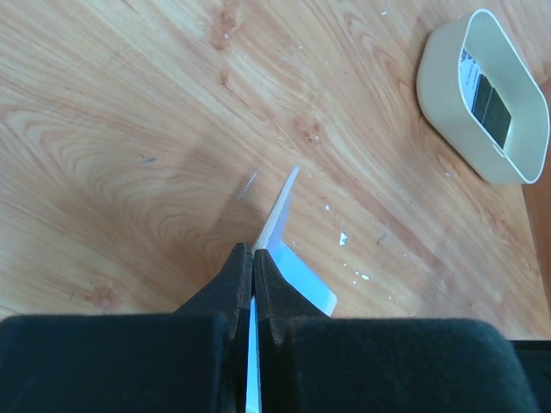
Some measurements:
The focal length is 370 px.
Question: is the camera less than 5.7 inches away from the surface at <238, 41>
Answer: No

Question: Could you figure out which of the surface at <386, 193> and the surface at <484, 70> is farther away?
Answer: The surface at <484, 70>

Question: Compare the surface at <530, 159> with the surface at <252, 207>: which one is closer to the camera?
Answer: The surface at <252, 207>

